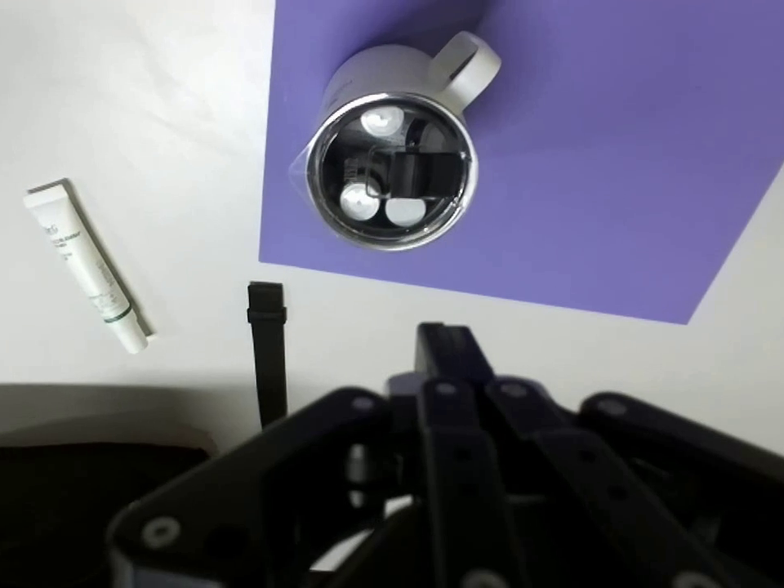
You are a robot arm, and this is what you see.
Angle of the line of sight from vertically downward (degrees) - 35°
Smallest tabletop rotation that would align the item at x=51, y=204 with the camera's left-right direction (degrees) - 69°
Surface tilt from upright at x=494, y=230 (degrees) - 90°
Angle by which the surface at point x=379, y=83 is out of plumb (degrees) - 1°
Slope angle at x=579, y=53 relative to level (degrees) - 0°
